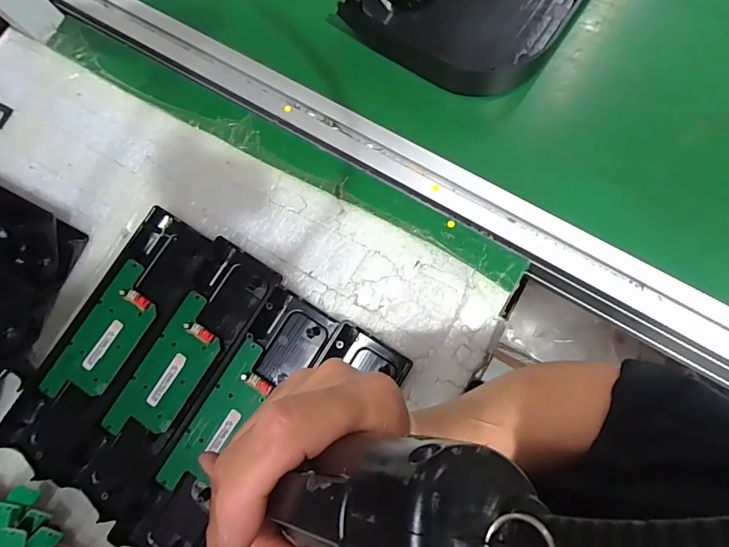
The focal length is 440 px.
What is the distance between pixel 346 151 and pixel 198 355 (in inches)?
9.22

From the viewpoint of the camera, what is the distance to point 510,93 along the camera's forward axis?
447mm

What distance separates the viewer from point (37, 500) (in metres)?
0.381

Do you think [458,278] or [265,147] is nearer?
[458,278]

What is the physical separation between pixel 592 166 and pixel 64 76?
21.75 inches

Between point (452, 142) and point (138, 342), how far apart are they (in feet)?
1.175

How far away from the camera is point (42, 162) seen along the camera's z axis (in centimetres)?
44.8

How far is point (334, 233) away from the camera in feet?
1.323

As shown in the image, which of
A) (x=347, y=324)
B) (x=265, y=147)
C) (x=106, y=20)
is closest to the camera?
(x=347, y=324)

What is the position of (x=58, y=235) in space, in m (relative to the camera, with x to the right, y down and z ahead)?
(-0.272, -0.033, 0.391)

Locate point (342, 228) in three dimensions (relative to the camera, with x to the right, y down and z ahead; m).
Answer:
(-0.020, -0.041, 0.403)

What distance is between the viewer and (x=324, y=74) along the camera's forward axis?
439 mm

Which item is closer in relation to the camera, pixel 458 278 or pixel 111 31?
pixel 458 278

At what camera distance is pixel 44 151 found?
1.473 ft

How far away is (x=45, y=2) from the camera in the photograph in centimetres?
47.9

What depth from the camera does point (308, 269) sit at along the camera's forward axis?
0.403 m

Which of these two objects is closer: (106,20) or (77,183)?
(77,183)

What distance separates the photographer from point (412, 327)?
0.383 meters

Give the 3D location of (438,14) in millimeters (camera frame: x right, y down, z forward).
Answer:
(75, -261, 445)

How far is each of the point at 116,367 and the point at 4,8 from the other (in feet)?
1.273

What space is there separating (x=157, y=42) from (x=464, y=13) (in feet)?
1.066

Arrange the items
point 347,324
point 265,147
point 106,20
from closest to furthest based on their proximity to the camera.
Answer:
point 347,324 < point 265,147 < point 106,20

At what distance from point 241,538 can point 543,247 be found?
1.175ft
